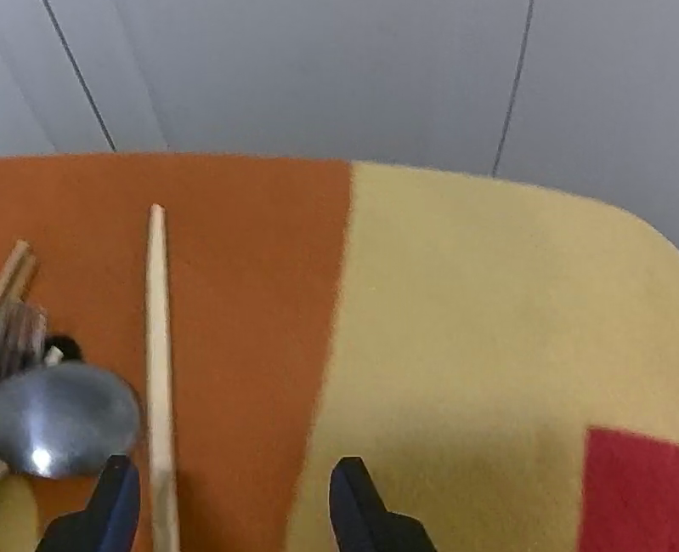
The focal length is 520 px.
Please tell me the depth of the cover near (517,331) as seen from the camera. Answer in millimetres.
The camera is 163 millimetres from the cover near (517,331).
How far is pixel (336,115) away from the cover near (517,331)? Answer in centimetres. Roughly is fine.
I'd say 41 centimetres.
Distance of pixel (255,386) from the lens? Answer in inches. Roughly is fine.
It's roughly 6 inches from the lens.
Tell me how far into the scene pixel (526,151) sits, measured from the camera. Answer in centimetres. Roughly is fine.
Around 52 centimetres.
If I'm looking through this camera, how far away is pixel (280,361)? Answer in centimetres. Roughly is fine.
It's about 16 centimetres away.
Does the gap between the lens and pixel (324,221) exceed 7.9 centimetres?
yes
